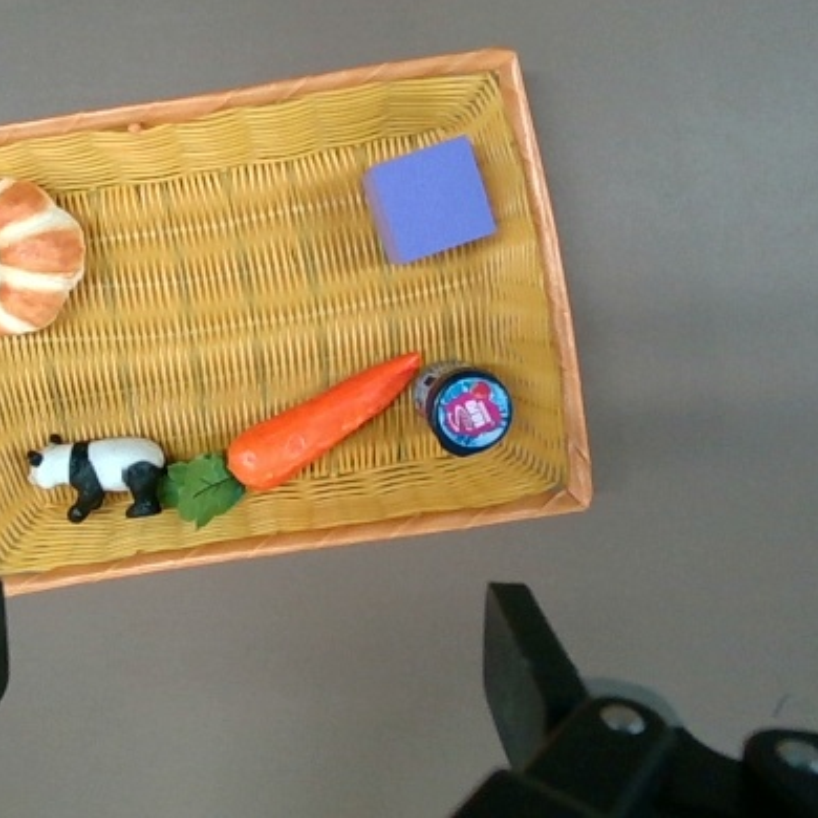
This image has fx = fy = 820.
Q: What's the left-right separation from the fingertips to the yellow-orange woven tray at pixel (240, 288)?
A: left by 2.8 centimetres
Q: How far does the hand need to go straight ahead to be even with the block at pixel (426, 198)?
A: about 32.6 centimetres
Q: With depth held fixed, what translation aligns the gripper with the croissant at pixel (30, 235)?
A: left by 15.3 centimetres, up by 8.6 centimetres
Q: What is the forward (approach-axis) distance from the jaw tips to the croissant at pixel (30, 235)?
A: about 34.0 centimetres
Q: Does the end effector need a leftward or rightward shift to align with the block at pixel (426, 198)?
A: right
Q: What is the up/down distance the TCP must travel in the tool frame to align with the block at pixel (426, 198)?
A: up by 10.8 centimetres
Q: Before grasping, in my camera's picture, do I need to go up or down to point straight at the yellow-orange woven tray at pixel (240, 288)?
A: up
